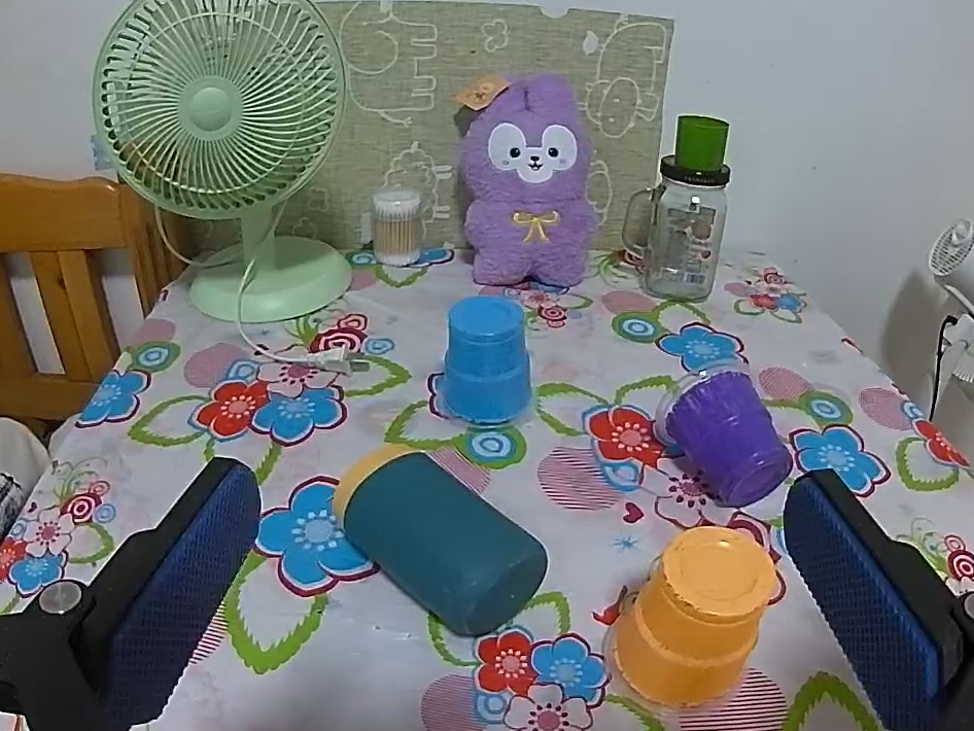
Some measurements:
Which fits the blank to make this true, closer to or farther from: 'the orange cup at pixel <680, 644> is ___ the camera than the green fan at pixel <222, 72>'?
closer to
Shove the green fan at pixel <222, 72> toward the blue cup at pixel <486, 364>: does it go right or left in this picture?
right
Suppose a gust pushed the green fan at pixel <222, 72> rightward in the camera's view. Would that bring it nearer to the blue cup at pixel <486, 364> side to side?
yes
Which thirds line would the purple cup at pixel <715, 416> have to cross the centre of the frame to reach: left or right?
left
